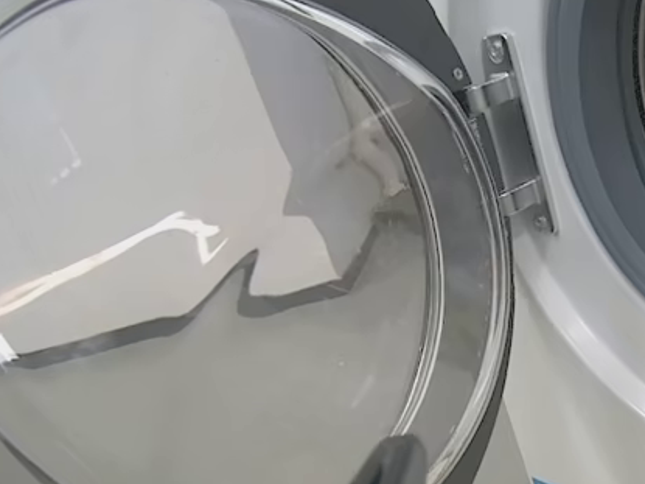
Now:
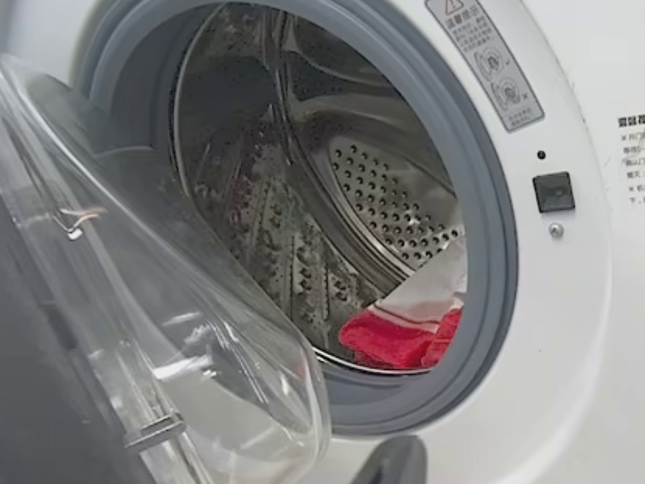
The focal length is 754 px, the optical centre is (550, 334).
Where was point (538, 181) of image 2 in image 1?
out of view
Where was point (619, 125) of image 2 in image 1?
out of view
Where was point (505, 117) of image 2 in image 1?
out of view
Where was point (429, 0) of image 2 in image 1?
out of view
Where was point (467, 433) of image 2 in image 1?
out of view
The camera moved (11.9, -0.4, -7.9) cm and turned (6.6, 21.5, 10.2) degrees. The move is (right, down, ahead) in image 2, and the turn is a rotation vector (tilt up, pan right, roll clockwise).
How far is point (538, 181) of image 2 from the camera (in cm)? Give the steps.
Match in image 1: out of view, so can't triangulate
Estimated depth ≈ 40.8 cm
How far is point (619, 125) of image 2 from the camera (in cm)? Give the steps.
Match in image 1: out of view, so can't triangulate
Estimated depth ≈ 36.4 cm
